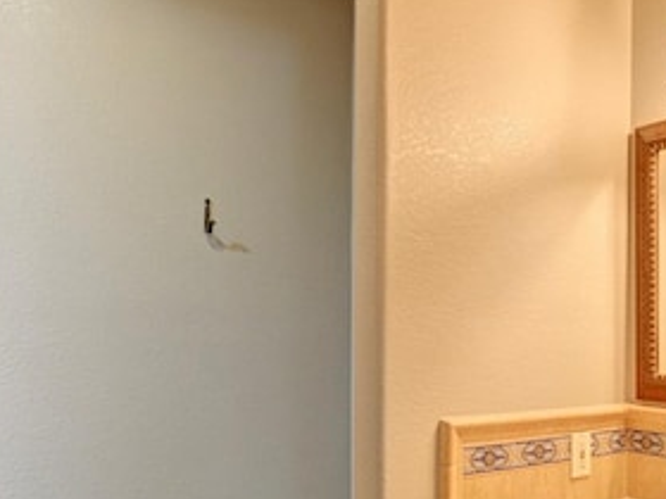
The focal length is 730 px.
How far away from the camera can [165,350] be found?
107 inches

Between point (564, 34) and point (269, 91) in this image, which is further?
point (269, 91)

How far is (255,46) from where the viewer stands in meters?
2.99

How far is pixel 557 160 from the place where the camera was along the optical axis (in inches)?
66.1

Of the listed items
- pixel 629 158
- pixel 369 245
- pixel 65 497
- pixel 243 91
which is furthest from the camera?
pixel 243 91

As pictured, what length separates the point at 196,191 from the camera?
2817 millimetres

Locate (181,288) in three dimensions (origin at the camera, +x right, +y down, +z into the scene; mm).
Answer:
(-518, 154, 2759)

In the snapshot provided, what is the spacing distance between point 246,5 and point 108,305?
1237mm

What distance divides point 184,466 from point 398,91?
1.76 metres

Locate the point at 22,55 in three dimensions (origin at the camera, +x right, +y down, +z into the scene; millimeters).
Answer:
(-937, -586, 2606)

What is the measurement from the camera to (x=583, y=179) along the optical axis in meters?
1.71

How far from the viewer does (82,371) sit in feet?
8.45

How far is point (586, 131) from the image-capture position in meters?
1.72

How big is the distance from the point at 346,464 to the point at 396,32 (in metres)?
2.01

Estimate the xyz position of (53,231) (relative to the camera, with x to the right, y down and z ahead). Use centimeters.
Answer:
(-87, -4, 259)

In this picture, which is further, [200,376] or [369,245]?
[200,376]

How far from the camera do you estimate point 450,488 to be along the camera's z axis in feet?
4.72

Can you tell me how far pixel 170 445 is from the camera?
8.79 feet

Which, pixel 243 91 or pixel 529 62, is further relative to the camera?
pixel 243 91

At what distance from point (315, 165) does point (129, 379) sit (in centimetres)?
108

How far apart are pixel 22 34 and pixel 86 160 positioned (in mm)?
409

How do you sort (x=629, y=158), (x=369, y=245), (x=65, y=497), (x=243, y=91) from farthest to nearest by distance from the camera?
(x=243, y=91) > (x=65, y=497) > (x=629, y=158) > (x=369, y=245)

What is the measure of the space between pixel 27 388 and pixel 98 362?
0.73ft
